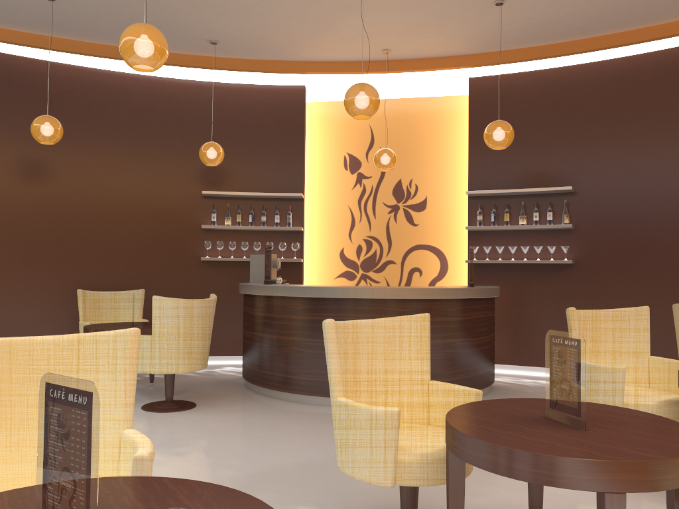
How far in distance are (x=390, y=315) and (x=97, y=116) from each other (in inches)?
186

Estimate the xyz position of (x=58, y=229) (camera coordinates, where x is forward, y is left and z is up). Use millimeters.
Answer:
(7246, 3468, 306)

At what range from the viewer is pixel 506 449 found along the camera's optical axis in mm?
1845

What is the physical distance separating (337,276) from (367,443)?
6.28 meters

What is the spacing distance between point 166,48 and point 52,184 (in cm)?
431

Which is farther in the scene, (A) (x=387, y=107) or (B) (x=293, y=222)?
(A) (x=387, y=107)

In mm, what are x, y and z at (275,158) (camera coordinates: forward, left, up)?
(8035, 874, 1309)

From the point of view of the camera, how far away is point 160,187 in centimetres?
774

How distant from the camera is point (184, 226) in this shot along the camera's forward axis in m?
7.82

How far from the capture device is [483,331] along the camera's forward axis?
5875mm

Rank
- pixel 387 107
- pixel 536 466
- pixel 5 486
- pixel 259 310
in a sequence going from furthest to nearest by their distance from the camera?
pixel 387 107 > pixel 259 310 > pixel 5 486 > pixel 536 466

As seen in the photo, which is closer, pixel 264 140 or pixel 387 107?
pixel 264 140

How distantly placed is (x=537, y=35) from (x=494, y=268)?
2.82 metres

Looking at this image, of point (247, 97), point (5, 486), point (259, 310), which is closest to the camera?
point (5, 486)

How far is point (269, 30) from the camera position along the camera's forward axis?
22.1 feet

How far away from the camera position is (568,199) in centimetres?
714

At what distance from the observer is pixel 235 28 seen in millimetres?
6709

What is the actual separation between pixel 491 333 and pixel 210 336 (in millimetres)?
2830

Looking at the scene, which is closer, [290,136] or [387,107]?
[290,136]

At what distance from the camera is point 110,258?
7.50 meters

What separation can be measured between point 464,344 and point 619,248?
257cm

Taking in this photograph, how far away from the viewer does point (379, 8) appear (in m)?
6.15

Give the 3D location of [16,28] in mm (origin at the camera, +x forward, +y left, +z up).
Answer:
(6777, 3718, 2602)
